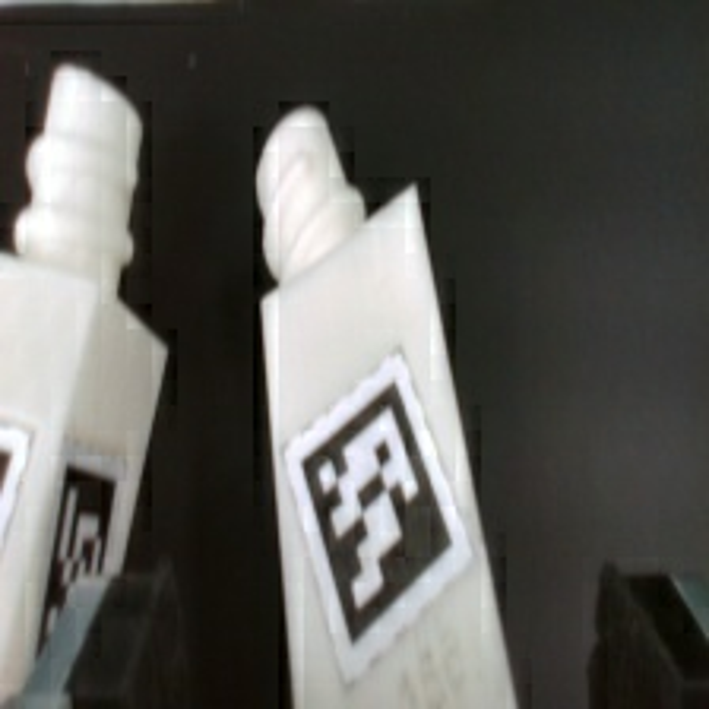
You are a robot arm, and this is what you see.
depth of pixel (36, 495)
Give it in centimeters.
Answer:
Around 8.9 centimeters.
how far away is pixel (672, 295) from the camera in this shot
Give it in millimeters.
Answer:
It's about 140 millimeters away.
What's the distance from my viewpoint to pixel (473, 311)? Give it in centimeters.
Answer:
13.7 centimeters.
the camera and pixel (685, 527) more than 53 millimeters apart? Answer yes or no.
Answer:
yes
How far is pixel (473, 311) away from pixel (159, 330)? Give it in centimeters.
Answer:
8.4 centimeters
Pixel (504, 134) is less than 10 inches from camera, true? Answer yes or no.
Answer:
yes
